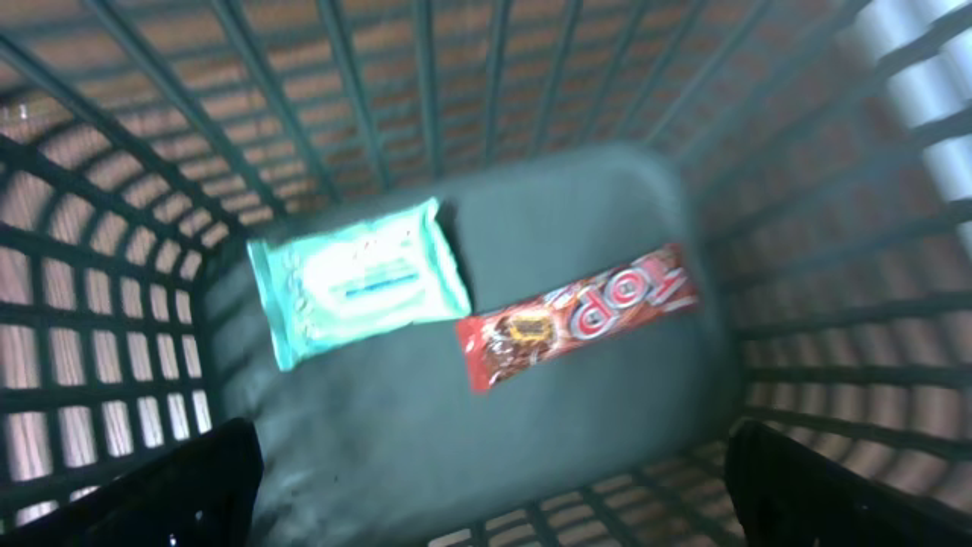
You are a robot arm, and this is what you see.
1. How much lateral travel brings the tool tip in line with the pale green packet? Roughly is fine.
9 centimeters left.
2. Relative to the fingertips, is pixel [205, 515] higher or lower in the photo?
Pixel [205, 515] is lower in the photo.
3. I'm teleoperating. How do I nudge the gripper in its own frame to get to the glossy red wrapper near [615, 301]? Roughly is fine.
Move the gripper 9 centimeters right, 10 centimeters down and 23 centimeters forward.
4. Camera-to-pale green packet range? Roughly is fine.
I'd estimate 32 centimeters.
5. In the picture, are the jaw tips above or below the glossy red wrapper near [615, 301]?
The jaw tips appear below the glossy red wrapper near [615, 301] in the picture.
